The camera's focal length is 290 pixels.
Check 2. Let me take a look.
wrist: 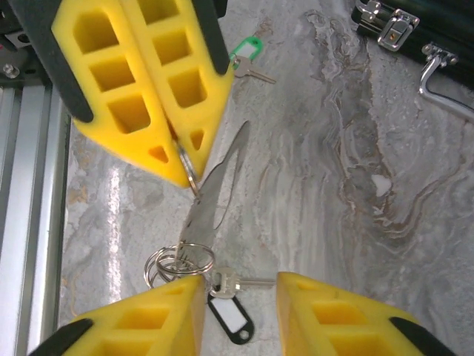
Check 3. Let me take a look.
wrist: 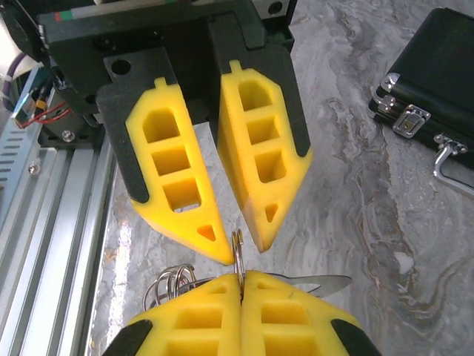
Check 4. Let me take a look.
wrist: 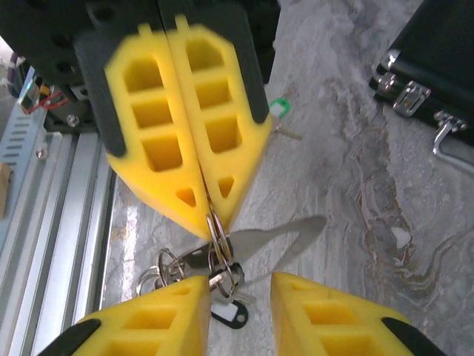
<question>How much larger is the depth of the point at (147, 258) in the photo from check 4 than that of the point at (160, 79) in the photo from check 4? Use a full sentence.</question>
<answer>Along the viewing axis, the point at (147, 258) in the photo from check 4 lies beyond the point at (160, 79) in the photo from check 4 by 18.2 cm.</answer>
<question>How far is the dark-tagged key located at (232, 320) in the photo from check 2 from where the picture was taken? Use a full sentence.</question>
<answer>The camera sees the dark-tagged key located at (232, 320) in the photo from check 2 at a depth of 22.9 cm.</answer>
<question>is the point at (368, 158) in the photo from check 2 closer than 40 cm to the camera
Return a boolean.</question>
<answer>True</answer>
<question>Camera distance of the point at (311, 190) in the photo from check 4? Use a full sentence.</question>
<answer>The camera sees the point at (311, 190) in the photo from check 4 at a depth of 31.3 cm.</answer>
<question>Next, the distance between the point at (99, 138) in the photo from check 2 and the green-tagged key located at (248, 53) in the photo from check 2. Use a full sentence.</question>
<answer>Between the point at (99, 138) in the photo from check 2 and the green-tagged key located at (248, 53) in the photo from check 2, the distance is 27.1 cm.</answer>
